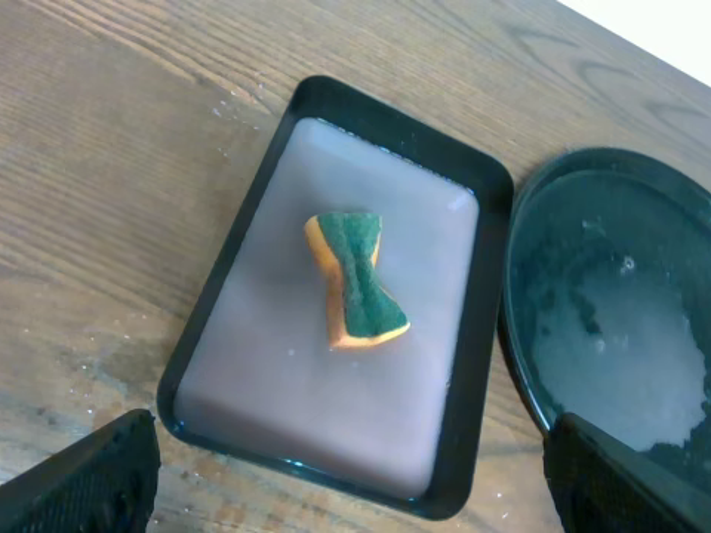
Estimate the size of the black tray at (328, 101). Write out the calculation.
Real size ≈ 26.5 cm
Edges: (302, 477), (413, 121)
Size in pixels = √((413 - 302)² + (477 - 121)²) = 373 px
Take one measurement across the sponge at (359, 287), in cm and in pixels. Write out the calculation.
Real size ≈ 8.9 cm
Edges: (343, 214), (372, 345)
Size in pixels = √((372 - 343)² + (345 - 214)²) = 134 px
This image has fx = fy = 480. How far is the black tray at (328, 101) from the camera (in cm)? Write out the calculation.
Distance = focal length × real size / size in pixels = 480 × 26.5 / 373 = 34.1 cm
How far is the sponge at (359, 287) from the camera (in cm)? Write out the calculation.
Distance = focal length × real size / size in pixels = 480 × 8.9 / 134 = 31.9 cm
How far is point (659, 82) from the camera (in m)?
0.59
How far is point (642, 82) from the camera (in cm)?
57.6
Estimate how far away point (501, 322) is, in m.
0.37
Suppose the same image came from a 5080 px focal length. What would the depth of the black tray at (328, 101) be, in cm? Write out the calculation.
Distance = focal length × real size / size in pixels = 5080 × 26.5 / 373 = 360.9 cm
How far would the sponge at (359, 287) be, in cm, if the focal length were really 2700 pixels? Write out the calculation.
Distance = focal length × real size / size in pixels = 2700 × 8.9 / 134 = 179.3 cm
